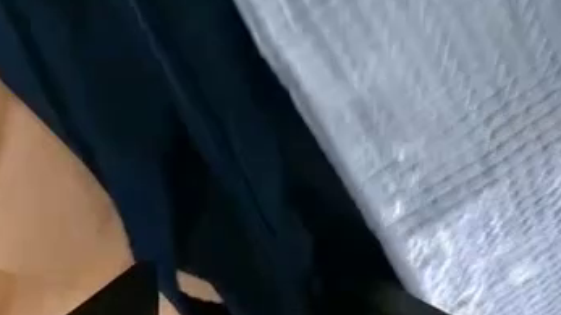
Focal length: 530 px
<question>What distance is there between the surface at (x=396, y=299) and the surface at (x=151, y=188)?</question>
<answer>2.1 inches</answer>
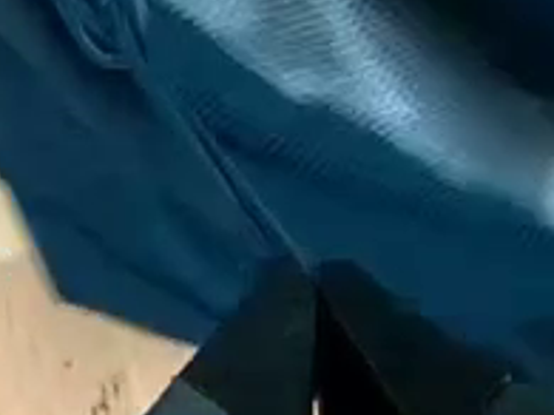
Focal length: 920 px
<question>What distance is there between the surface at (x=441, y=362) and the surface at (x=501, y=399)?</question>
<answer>0.3 inches</answer>
